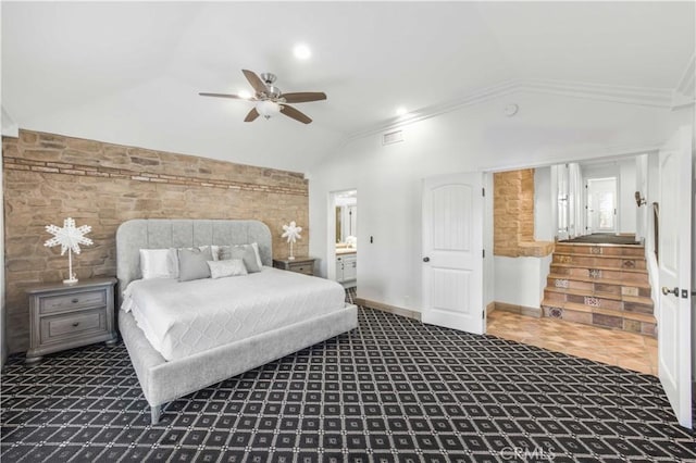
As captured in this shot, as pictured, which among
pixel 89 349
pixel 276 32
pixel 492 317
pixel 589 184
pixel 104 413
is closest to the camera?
pixel 104 413

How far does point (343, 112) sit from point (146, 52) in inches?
96.9

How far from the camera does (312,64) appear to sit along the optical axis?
10.3 feet

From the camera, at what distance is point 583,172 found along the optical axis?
8.81 m

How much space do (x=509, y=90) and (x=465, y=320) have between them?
2947 millimetres

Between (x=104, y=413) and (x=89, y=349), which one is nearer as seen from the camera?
(x=104, y=413)

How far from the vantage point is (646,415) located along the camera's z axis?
7.21ft

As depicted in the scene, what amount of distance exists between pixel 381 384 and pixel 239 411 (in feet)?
4.01

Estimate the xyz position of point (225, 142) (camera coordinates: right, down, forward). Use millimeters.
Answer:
(-1965, -1423, 4648)

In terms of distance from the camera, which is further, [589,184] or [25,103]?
[589,184]

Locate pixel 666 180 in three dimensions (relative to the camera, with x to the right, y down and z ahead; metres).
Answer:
(2.64, -0.42, 2.40)

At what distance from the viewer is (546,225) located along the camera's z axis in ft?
17.8

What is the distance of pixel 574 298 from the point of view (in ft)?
14.7

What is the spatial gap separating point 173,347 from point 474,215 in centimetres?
358

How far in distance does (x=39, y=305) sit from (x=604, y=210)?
1369 centimetres

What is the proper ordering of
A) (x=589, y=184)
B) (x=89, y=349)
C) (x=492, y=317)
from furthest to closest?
1. (x=589, y=184)
2. (x=492, y=317)
3. (x=89, y=349)

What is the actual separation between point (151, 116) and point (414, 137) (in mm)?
3658

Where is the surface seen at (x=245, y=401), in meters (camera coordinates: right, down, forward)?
(-0.86, 1.42, 2.42)

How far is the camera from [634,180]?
823 centimetres

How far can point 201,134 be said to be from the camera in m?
4.30

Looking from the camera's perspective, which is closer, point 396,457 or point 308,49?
point 396,457

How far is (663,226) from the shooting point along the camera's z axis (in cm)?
245

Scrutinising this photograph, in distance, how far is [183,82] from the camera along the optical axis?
11.3 ft
